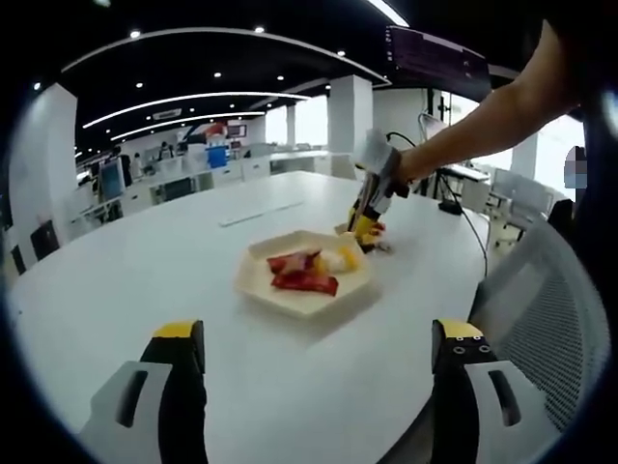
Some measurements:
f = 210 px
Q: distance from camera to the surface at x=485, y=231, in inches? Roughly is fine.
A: 19 inches
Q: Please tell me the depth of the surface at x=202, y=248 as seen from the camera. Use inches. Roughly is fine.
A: 16 inches
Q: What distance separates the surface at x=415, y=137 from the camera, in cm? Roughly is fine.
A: 392 centimetres
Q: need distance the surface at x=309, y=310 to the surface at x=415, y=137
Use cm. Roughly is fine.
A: 493 centimetres
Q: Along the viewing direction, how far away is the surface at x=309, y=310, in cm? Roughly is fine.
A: 23 centimetres
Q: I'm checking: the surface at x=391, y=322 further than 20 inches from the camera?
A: nope
